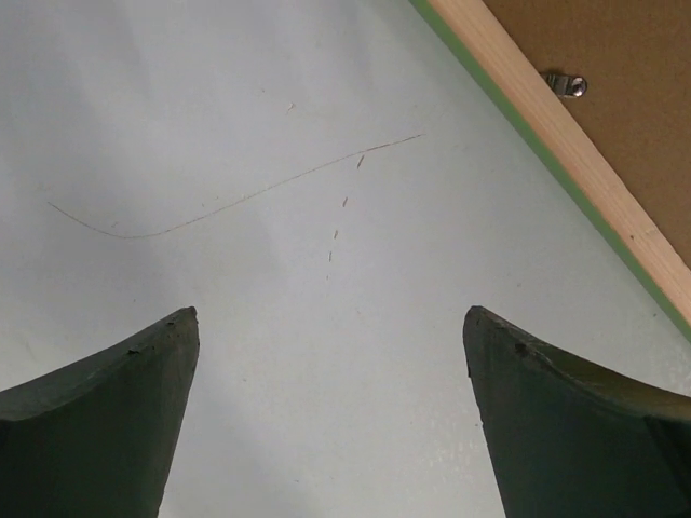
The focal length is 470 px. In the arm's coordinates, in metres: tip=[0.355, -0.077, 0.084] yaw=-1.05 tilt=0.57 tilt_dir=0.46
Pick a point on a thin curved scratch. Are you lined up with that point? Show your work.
Thin curved scratch: pixel (222, 208)
Spot straight below the gripper: (315, 246)
Error right in the image ≈ -0.042 m
Error up in the image ≈ 0.018 m
Image right, in the arm's axes = (cos(yaw), sin(yaw)) = (cos(-1.05), sin(-1.05)) = (0.498, -0.867)
Image up, in the arm's axes = (-sin(yaw), cos(yaw)) = (0.867, 0.498)
Move = error right × image right + error up × image up = -0.042 × (0.498, -0.867) + 0.018 × (0.867, 0.498) = (-0.005, 0.045) m
Goal = tip + move = (0.355, -0.077) + (-0.005, 0.045) = (0.350, -0.032) m
Length of the move = √((-0.005)² + 0.045²) = 0.045 m
Lined up (within 0.02 m)? 0.045 ≥ 0.02, so no
